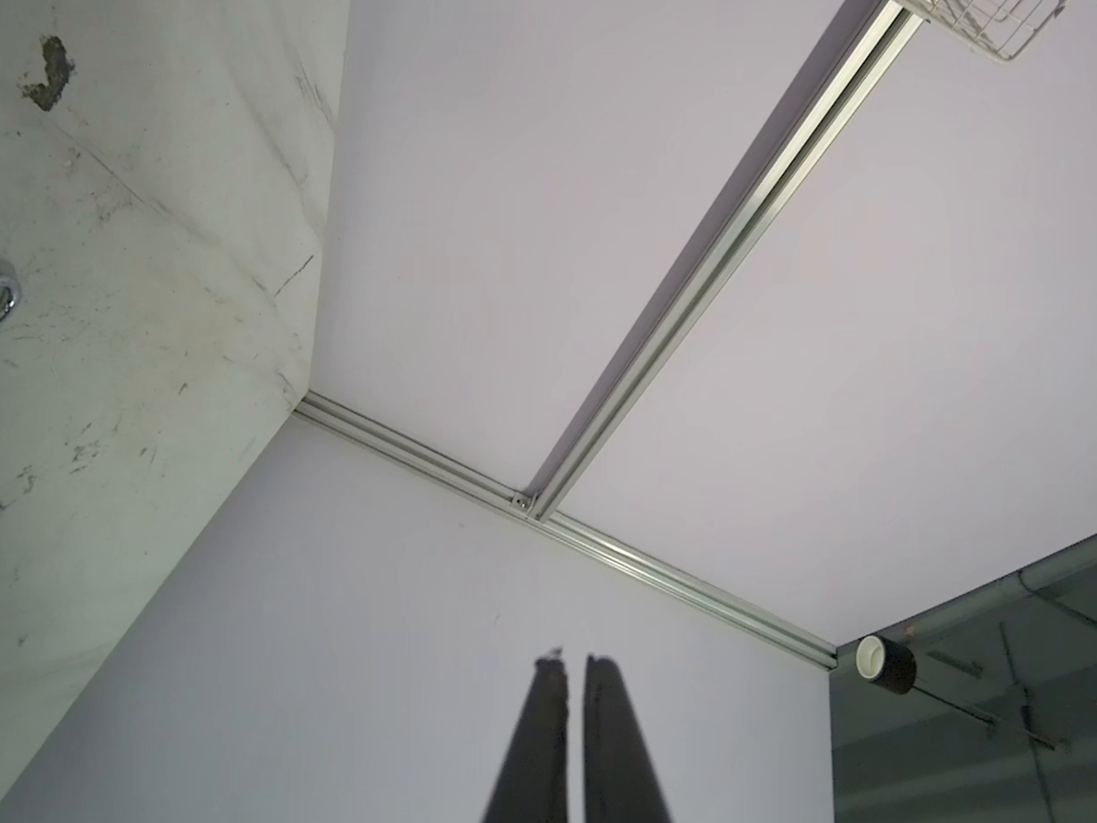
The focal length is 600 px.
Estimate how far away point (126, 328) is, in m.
0.41
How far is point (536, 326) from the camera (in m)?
0.71
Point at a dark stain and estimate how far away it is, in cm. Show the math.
Pixel: (56, 62)
Edge pixels: (35, 104), (63, 45)
Size in pixels = √((63 - 35)² + (104 - 45)²) = 65 px
Real size ≈ 2.8 cm
Depth = focal length · real size / size in pixels = 600 · 2.8 / 65 = 25.8 cm
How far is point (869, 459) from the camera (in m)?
0.71
